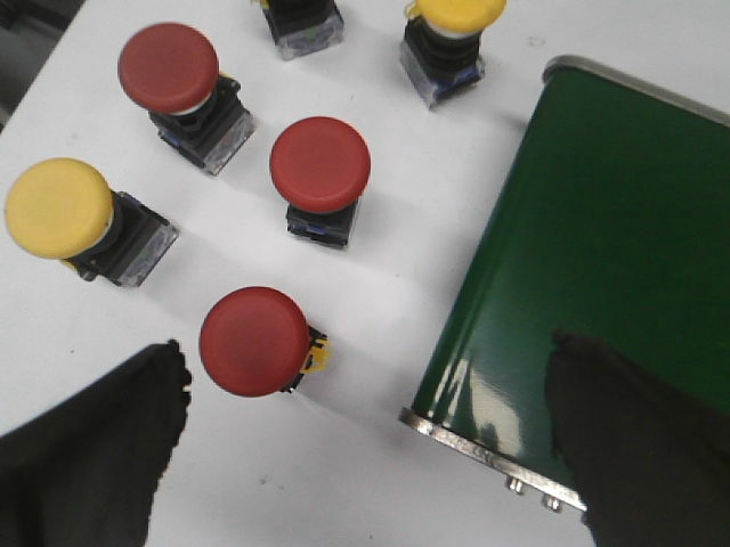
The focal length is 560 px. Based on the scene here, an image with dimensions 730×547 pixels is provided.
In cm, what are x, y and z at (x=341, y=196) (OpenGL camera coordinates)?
(-0.9, 1.9, -20.7)

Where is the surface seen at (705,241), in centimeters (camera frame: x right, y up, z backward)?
(12.7, 0.3, -21.1)

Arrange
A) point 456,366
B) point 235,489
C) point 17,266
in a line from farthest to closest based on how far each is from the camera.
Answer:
point 17,266, point 235,489, point 456,366

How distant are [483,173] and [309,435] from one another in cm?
15.4

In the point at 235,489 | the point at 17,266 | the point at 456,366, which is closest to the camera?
the point at 456,366

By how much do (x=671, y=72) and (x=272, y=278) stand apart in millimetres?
236

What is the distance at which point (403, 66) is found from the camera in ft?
0.981

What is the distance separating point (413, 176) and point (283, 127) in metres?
0.072

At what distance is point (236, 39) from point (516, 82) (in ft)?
0.496

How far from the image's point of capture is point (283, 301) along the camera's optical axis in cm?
20.0

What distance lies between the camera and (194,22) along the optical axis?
0.304 metres

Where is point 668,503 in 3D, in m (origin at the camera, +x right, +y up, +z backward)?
(0.040, -0.034, -0.074)

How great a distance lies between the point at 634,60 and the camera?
301 mm

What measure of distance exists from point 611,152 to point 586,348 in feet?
0.459

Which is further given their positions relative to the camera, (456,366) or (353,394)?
(353,394)

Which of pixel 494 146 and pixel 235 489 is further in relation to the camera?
pixel 494 146

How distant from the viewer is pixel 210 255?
0.278 m

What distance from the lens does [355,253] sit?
0.914 feet

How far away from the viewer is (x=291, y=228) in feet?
0.865

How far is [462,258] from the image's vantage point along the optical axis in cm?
27.8

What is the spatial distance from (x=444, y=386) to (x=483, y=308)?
0.105ft

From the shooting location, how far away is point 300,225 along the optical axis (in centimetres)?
25.3

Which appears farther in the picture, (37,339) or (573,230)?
(37,339)
